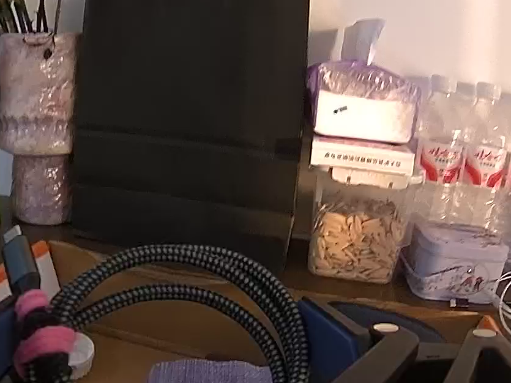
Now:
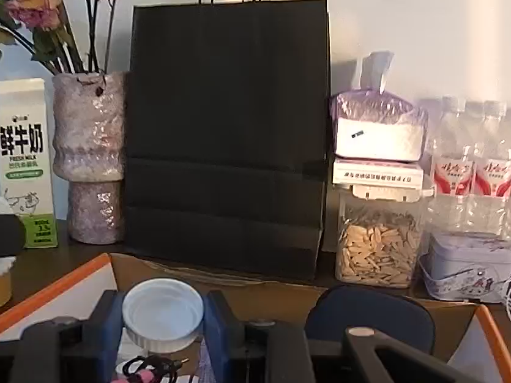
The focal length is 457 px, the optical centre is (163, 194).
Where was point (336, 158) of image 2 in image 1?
[315, 136]
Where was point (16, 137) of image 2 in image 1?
out of view
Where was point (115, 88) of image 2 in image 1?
[65, 50]
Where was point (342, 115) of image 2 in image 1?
[323, 88]
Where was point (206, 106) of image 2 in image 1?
[167, 72]
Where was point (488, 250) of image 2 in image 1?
[479, 246]
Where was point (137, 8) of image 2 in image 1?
out of view
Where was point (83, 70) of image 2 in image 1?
[31, 30]
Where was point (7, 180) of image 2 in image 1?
out of view
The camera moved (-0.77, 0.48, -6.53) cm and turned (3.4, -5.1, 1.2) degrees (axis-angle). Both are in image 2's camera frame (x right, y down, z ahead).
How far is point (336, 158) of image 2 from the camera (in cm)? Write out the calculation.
Match in image 1: (315, 136)
Lens distortion: too large to triangulate
Depth ≈ 46.3 cm
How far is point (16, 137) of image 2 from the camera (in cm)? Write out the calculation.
Match in image 1: out of view, so can't triangulate
Depth ≈ 58.5 cm
